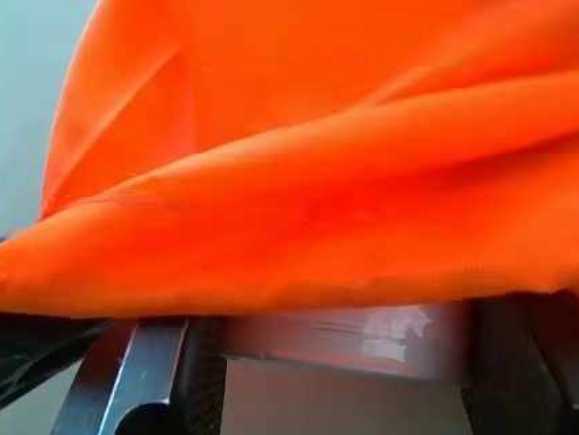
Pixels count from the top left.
**what depth is pixel (447, 359) at**
76 mm

**Depth reading at the small flat white plastic tube at pixel (348, 339)?**
73 mm

**What depth does the camera see pixel (470, 214) at?**
68 mm

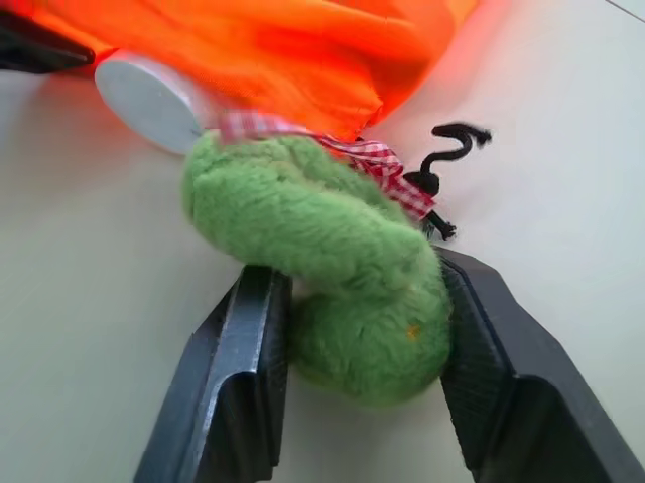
**what depth is pixel (306, 276) at**
71 mm

**Depth reading at pixel (185, 182)?**
75 mm

**What depth does the camera see pixel (323, 211) at?**
69 mm

